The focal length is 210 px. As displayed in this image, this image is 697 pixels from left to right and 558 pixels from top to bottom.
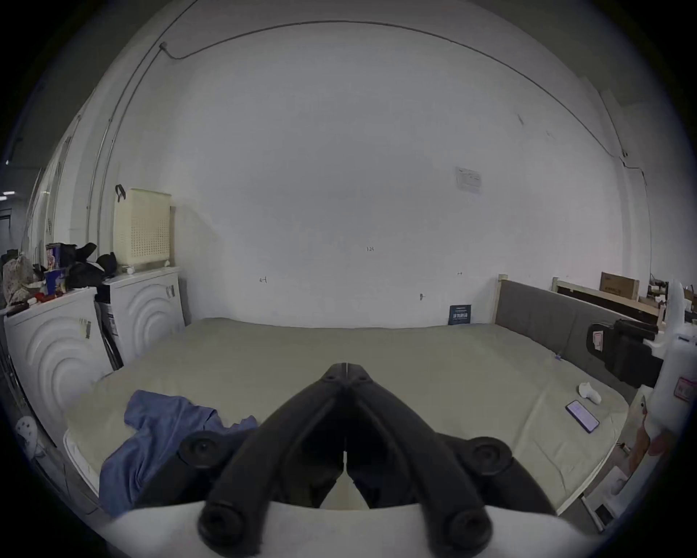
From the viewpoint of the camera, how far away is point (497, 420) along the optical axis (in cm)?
41.2

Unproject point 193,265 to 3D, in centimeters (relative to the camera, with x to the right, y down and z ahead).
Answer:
(-106.8, -10.3, 115.5)

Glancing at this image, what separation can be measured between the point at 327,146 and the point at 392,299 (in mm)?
1014

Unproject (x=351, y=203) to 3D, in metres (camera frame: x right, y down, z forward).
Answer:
(0.014, -0.442, 1.137)

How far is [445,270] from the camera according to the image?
1.21 m

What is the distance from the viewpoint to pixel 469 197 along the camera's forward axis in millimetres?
1143

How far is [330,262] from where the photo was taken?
1184mm

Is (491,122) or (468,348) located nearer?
(468,348)

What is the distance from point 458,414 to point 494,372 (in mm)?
314

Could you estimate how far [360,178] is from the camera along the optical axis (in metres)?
1.11

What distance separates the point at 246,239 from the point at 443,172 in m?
1.30

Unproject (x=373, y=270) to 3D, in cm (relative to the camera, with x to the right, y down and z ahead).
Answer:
(14.1, -5.8, 119.8)

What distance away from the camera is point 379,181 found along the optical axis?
112.1 centimetres

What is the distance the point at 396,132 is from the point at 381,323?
1.22 m

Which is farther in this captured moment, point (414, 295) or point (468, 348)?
point (414, 295)

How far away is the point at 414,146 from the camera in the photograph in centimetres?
108.4

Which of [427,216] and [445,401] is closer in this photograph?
[445,401]

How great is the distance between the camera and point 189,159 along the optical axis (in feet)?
3.38

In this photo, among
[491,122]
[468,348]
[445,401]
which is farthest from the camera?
[491,122]

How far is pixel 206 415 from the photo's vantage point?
40.8 centimetres

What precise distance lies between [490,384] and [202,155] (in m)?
2.06

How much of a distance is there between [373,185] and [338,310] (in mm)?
771

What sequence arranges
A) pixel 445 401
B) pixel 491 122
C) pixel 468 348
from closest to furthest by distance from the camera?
1. pixel 445 401
2. pixel 468 348
3. pixel 491 122
